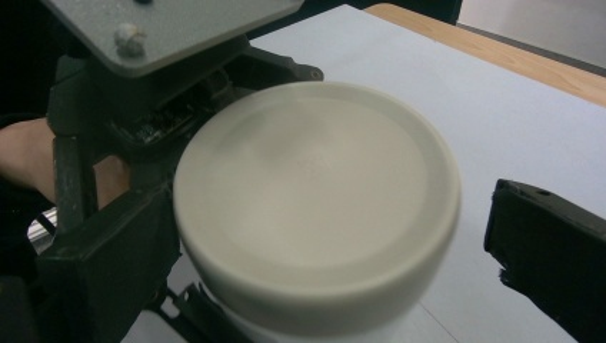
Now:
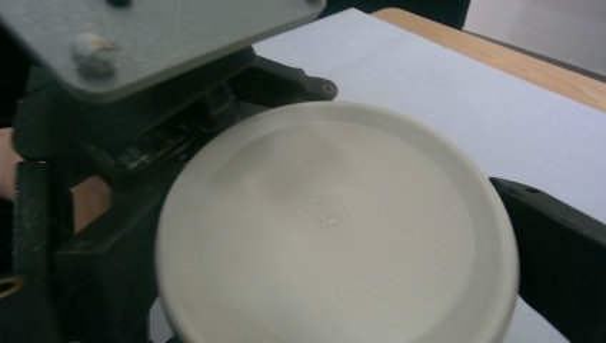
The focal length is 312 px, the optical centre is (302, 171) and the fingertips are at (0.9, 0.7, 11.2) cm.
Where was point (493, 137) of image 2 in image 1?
[477, 125]
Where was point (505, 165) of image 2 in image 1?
[487, 150]
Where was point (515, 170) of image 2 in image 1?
[497, 155]
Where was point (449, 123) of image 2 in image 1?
[436, 112]
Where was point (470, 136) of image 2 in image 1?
[456, 124]
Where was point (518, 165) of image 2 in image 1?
[499, 150]
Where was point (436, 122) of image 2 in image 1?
[424, 111]
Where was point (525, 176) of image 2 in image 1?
[507, 160]
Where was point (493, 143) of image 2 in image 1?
[477, 130]
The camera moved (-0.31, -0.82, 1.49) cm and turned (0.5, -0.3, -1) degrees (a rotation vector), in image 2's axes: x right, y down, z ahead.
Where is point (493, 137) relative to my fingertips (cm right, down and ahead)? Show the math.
Match in image 1: (477, 125)
Lens distortion: small, but the parallax is too slight for a reliable depth
Estimated depth ≈ 30.4 cm
Right of the camera ≈ 18.8 cm
Down from the camera ≈ -3.3 cm
Offset = (right, down, depth) − fingertips = (18.8, -3.3, 30.4) − (0.9, 0.7, 11.2) = (17.9, -4.0, 19.2) cm
Would the fingertips close on that exact spot? no
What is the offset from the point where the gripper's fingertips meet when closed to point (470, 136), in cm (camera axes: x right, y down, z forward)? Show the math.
Match in image 1: (456, 124)
Lens distortion: small
Without the rotation = (456, 124) rotated by (-0.5, 0.3, 1) degrees = (459, 129)
Parallax in x = 459 − 470 = -11 px
Pixels from centre = 459 − 302 = 157 px
Depth = (focal length × move right − pixels from centre × move ahead) ÷ parallax = (312 × (-0.31) − 157 × 1.49) ÷ (-11) = (-96.72 − 233.93) ÷ (-11) = -330.65 ÷ (-11) = 30.1 cm
Right of the camera ≈ 16.4 cm
Down from the camera ≈ -3.4 cm
Offset = (right, down, depth) − fingertips = (16.4, -3.4, 30.1) − (0.9, 0.7, 11.2) = (15.5, -4.1, 18.9) cm
Would the fingertips close on that exact spot? no
